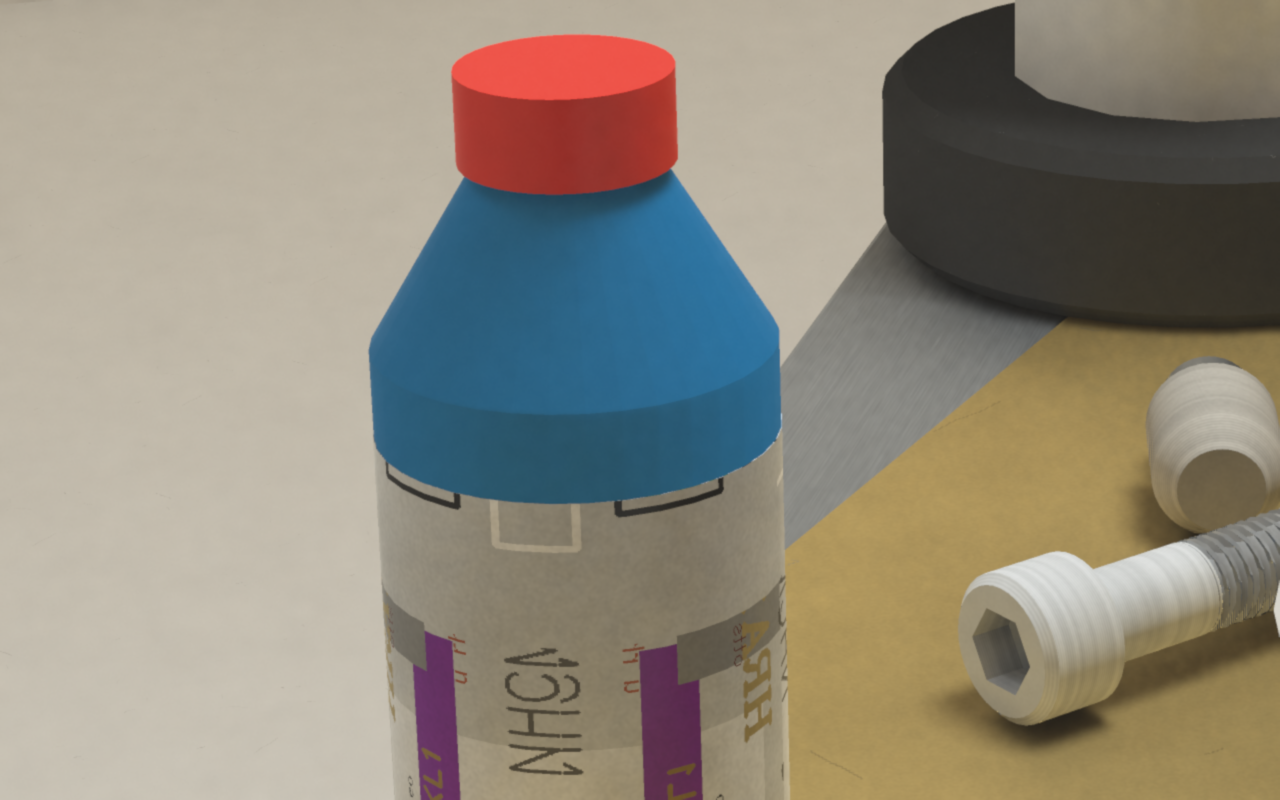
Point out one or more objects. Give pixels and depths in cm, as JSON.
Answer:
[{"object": "plug", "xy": [1213, 445], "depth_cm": 71.3}]

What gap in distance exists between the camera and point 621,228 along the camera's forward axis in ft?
1.82

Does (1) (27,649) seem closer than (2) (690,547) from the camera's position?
No

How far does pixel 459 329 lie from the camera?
1.820ft

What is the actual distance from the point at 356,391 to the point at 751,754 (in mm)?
2006

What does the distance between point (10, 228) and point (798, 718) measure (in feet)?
7.46

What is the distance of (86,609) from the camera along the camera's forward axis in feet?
7.48

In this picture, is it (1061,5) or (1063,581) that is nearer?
(1063,581)

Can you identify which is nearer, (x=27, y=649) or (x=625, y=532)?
(x=625, y=532)

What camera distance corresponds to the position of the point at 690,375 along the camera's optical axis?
0.55 metres

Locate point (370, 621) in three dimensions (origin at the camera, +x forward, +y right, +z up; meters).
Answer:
(2.254, -0.145, -0.119)

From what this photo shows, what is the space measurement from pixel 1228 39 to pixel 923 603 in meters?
0.17

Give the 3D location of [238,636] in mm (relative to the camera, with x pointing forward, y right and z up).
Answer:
(2241, -215, -126)

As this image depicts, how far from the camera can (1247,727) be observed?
2.153 feet

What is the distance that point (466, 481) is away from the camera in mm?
556

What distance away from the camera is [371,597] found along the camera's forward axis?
89.91 inches

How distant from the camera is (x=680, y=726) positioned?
0.57 metres

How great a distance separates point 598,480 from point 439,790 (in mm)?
55
